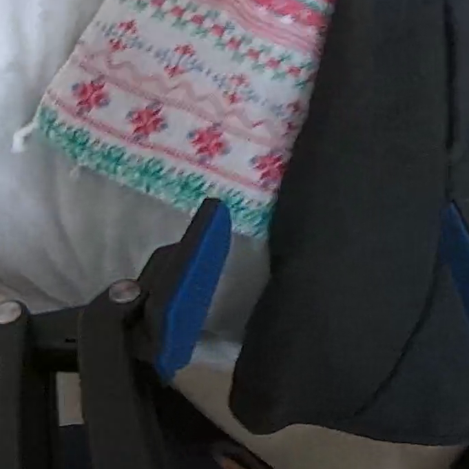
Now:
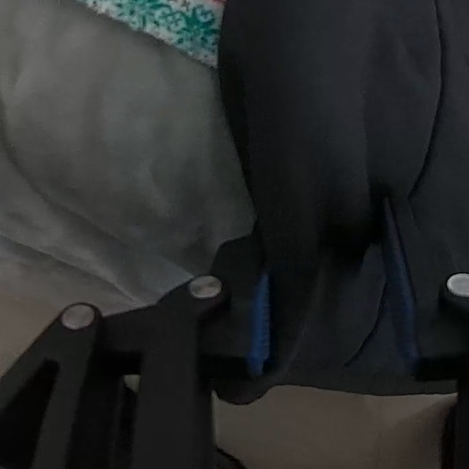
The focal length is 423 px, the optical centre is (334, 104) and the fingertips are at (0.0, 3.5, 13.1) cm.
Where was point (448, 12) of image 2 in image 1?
[467, 174]
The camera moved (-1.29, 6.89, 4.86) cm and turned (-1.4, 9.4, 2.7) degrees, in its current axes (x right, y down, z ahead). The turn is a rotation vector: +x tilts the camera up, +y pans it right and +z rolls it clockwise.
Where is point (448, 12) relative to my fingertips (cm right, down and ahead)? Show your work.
Same point in image 1: (467, 174)
Lens distortion: small
Corrected for the turn = (467, 174) rotated by (1.4, -9.4, -2.7) degrees = (396, 157)
Shift in y = 157 - 12 = 145 px
Pixels from centre = 157 - 104 = 53 px
Depth = (focal length * move down - pixels from centre * move ahead) / shift = (423 * 6.89 - 53 * 4.86) / 145 = (2914.47 - 257.58) / 145 = 2656.89 / 145 = 18.3 cm
Right of the camera ~ 5.1 cm
Down from the camera ~ -4.2 cm
From the fingertips = (right, down, depth) - fingertips = (5.1, -4.2, 18.3) - (0.0, 3.5, 13.1) = (5.1, -7.7, 5.2) cm
Between the fingers? no
